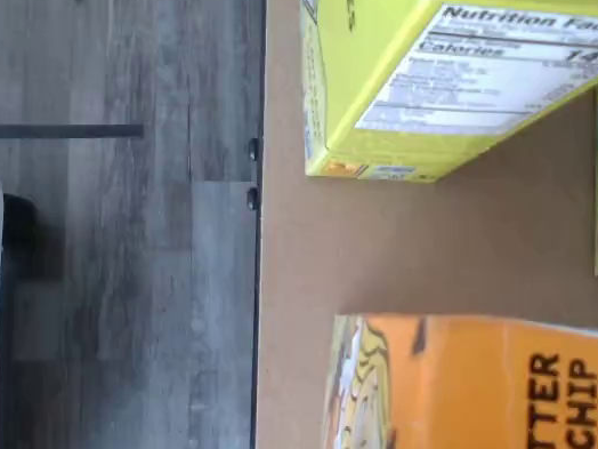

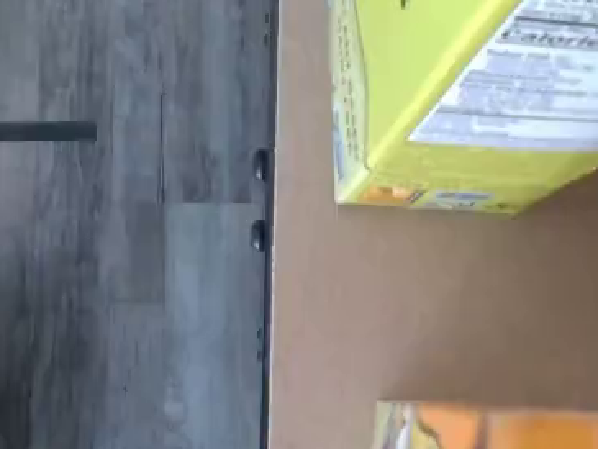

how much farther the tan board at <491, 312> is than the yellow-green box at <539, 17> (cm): 13.0
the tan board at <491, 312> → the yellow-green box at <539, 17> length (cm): 14.0
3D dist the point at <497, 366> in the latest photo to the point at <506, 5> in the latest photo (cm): 14.7
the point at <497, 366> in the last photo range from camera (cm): 25.4
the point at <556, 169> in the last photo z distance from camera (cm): 20.6
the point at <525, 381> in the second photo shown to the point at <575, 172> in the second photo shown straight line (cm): 6.8
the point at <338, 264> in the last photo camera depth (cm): 25.6
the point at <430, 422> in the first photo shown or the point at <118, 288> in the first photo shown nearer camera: point at <430, 422> in the first photo shown
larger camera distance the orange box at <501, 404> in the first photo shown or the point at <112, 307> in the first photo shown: point at <112, 307> in the first photo shown
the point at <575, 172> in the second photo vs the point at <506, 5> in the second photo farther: point at <575, 172> in the second photo
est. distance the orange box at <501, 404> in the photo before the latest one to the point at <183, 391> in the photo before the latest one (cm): 87.5
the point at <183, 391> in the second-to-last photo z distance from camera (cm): 93.2
